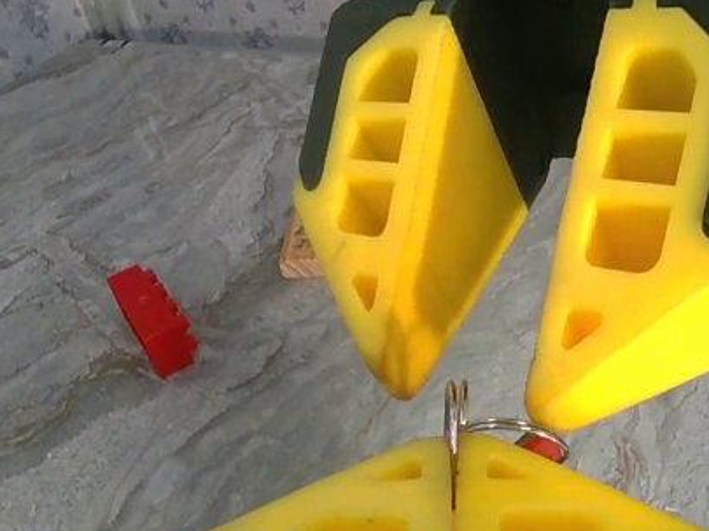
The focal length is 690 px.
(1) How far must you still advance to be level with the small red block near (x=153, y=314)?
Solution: 23.8 cm
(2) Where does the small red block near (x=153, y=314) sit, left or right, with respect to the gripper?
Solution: left
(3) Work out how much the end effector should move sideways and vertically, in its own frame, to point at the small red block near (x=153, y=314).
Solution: 15.7 cm left, 13.3 cm down
